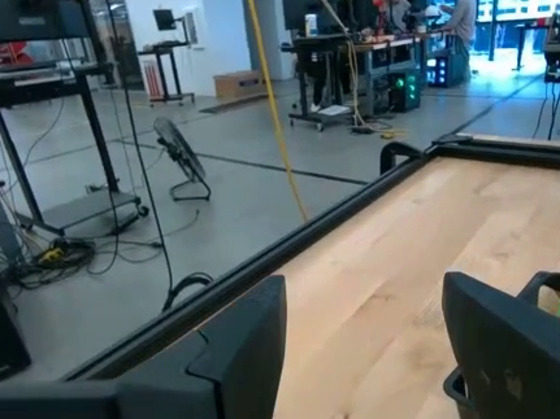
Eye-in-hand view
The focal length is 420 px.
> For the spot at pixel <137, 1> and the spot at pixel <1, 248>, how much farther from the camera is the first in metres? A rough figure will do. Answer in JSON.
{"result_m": 3.1}
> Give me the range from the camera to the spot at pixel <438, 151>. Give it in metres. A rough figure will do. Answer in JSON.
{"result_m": 0.7}
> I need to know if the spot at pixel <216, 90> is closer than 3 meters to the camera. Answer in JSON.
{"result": false}
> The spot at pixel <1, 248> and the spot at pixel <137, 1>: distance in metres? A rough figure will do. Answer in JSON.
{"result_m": 4.2}
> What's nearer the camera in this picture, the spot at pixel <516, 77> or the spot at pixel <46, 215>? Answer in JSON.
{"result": "spot at pixel <46, 215>"}
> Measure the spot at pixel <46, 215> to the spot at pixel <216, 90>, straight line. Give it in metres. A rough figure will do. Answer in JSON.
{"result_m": 3.8}
